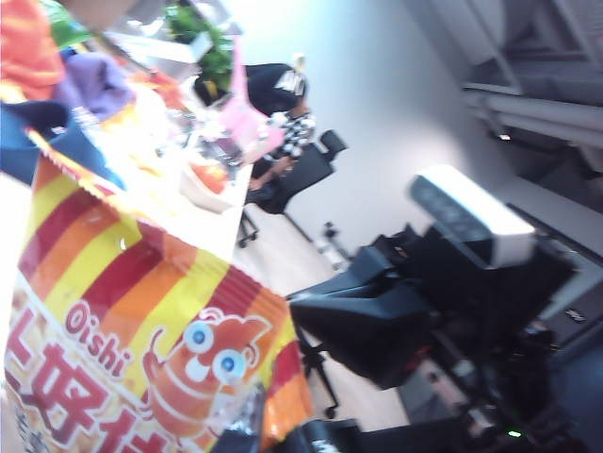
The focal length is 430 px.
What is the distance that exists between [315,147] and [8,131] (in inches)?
122.20

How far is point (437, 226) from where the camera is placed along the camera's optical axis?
255 mm

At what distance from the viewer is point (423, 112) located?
5.02 metres

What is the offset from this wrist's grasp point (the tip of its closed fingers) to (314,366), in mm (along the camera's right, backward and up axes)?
(38, -2605, -837)

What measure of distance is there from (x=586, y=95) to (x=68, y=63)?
3750 millimetres

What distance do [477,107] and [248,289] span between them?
5.32 m

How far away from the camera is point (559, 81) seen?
3.50 m

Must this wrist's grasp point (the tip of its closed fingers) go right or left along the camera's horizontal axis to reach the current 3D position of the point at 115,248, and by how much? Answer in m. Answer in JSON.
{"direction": "left", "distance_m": 0.048}

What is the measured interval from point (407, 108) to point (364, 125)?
0.54 meters

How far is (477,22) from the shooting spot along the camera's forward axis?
3822 millimetres

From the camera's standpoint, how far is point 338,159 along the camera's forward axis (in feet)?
16.57

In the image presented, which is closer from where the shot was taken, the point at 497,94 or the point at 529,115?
the point at 529,115

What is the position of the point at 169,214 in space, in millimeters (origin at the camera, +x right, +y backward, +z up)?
(-253, -771, 23)

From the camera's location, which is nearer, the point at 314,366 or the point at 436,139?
the point at 314,366

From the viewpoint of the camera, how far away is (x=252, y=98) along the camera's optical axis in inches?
71.17

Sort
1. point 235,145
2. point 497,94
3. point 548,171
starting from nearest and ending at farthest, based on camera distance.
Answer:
point 235,145
point 497,94
point 548,171

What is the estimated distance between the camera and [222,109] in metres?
1.07

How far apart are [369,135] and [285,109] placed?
10.662 ft

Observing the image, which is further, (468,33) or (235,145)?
(468,33)

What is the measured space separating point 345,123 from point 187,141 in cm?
403.5

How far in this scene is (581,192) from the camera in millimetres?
4333

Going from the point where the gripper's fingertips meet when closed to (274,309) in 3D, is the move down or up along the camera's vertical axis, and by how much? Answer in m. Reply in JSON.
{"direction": "up", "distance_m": 0.018}

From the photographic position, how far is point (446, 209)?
0.798 feet

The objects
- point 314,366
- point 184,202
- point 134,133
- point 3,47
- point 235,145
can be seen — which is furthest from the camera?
point 314,366

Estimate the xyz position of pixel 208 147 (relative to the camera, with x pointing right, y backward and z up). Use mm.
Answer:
(-270, -1146, 214)

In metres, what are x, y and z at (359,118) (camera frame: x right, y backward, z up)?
(0.572, -4.912, 1.254)

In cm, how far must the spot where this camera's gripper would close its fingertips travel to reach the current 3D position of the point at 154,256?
5.3
